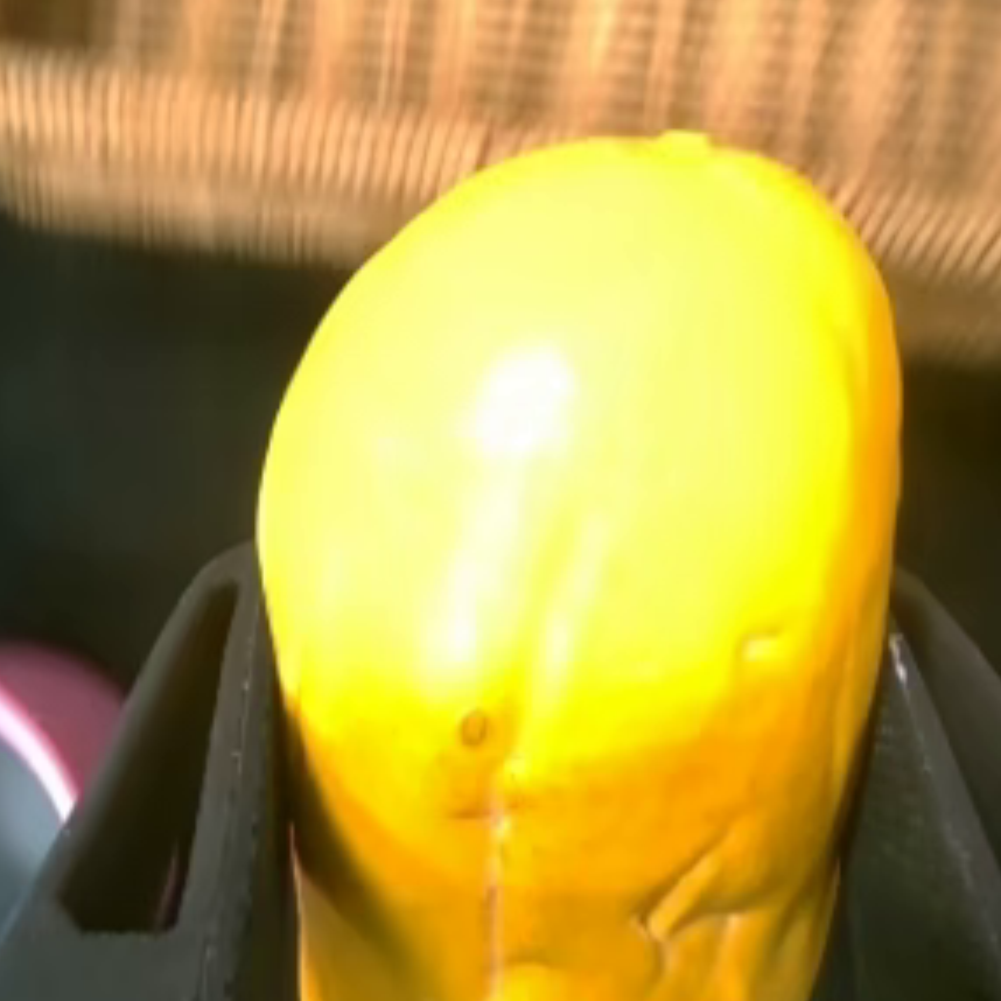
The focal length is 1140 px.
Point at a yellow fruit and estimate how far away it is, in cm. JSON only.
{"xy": [582, 491], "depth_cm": 9.4}
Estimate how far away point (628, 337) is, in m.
0.096
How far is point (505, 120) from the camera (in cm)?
24.0
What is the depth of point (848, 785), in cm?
11.4
